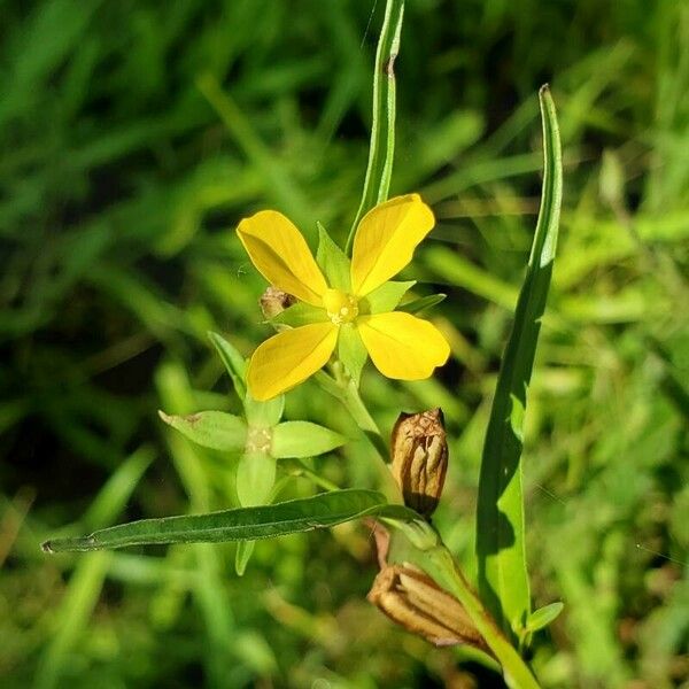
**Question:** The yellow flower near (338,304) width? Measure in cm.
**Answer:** 2.2

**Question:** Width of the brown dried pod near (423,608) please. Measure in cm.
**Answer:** 0.6

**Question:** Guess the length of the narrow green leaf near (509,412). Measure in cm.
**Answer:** 5.7

